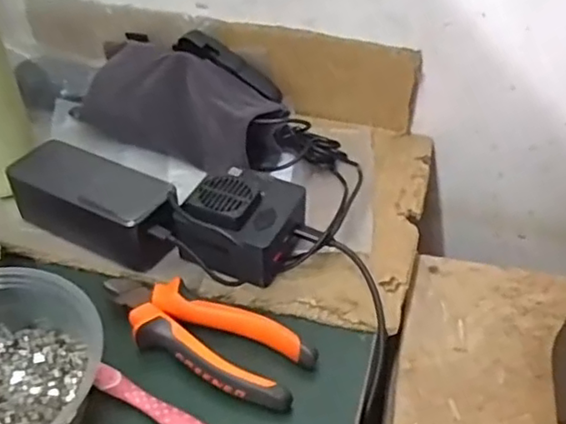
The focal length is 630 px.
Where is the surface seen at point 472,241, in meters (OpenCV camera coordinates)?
(0.200, 0.032, 0.661)

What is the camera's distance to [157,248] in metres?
0.449

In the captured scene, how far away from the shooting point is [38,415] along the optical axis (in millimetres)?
369

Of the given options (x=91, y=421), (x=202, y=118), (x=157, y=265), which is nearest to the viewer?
(x=91, y=421)

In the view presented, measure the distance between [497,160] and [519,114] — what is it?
5.4 centimetres

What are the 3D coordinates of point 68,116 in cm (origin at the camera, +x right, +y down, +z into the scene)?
(-19.8, -8.8, 58.4)

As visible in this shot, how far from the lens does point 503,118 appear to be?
56.1 centimetres

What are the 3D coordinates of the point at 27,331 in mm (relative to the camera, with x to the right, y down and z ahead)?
(-167, 78, 413)

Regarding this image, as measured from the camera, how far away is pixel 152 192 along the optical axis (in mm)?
463

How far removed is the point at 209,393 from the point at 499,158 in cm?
35.6

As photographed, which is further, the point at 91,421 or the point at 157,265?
the point at 157,265

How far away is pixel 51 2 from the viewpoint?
0.600m

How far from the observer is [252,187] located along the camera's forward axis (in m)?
0.451

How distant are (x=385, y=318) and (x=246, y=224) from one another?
0.383ft

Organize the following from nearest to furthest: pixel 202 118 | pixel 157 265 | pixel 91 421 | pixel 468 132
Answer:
pixel 91 421, pixel 157 265, pixel 202 118, pixel 468 132

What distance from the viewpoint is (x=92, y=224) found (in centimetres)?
45.5

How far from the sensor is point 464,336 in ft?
1.484

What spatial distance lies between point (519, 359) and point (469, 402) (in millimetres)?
53

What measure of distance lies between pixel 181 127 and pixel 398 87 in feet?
0.638

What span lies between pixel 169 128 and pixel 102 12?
0.465 feet

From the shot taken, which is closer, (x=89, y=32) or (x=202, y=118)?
(x=202, y=118)

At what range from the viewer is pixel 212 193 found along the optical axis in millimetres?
443
